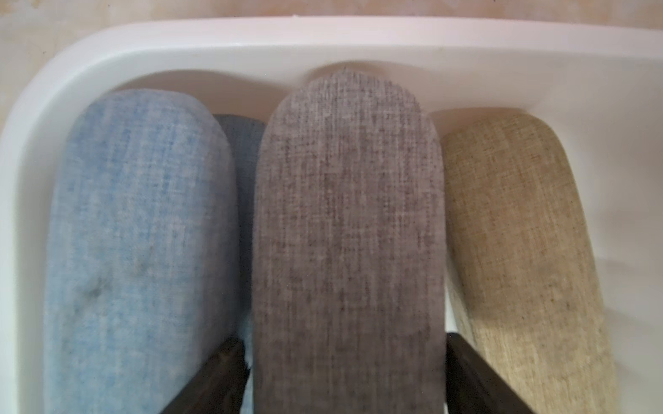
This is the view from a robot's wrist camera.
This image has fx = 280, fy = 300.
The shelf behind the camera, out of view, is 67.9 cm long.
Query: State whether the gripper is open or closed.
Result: Open, around the grey-brown case
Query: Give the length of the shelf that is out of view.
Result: 67.9 cm
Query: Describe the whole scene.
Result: Several fabric-covered cases with rounded ends stand side by side in a white plastic bin. From left to right they include light blue, darker blue, grey-brown and tan ones, with the grey-brown one between dark gripper fingers at the bottom of the view. A pale beige surface shows beyond the rim of the bin.
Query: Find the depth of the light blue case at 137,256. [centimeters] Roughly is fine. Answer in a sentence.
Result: From where the picture was taken, the light blue case at 137,256 is about 8 cm away.
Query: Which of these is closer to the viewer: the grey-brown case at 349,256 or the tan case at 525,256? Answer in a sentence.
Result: In this photo, of the grey-brown case at 349,256 and the tan case at 525,256, the one closer to the camera is the grey-brown case.
